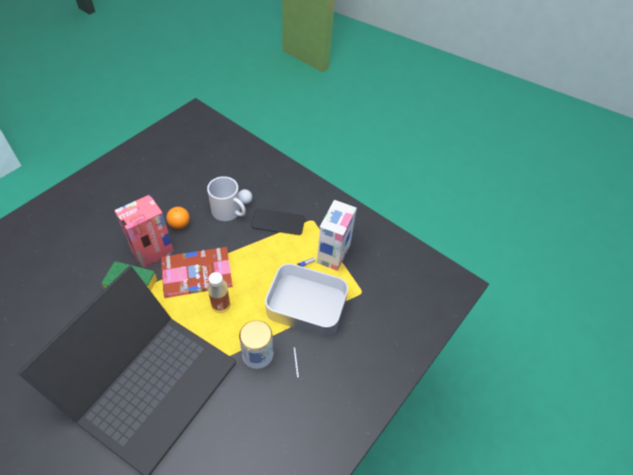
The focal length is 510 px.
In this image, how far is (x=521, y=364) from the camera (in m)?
2.202

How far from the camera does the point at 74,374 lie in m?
1.067

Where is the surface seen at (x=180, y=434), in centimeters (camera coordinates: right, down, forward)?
(-29.2, 42.0, 108.6)

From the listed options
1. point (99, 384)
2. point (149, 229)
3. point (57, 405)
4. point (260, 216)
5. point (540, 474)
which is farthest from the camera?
point (540, 474)

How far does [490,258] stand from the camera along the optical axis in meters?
2.534

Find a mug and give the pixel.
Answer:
(225, 205)

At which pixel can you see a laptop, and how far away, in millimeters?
(129, 373), 1157 millimeters

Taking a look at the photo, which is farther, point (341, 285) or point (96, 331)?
point (341, 285)

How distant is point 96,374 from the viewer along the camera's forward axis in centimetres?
110.8

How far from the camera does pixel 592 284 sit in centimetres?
247.1

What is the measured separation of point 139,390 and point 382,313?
605mm

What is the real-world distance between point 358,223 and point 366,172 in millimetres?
1420

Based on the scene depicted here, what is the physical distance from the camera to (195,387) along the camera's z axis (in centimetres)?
114.7

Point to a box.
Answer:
(335, 235)

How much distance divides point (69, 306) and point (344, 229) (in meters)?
0.711

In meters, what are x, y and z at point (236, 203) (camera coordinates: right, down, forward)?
(-0.223, -0.094, 1.427)

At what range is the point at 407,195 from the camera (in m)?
2.757

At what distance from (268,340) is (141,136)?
2.919ft

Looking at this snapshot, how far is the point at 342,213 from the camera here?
127.8 cm

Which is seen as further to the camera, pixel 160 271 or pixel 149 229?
pixel 160 271
